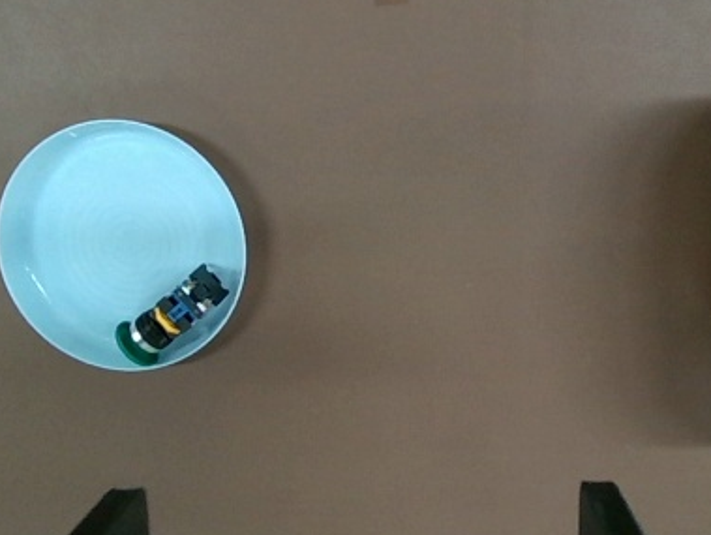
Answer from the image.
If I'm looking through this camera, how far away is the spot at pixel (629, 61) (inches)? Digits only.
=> 18.6
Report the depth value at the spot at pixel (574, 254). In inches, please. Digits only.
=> 20.0
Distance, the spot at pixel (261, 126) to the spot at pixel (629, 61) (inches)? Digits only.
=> 10.2
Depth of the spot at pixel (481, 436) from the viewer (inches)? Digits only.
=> 21.7
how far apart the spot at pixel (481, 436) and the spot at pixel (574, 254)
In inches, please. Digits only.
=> 6.1
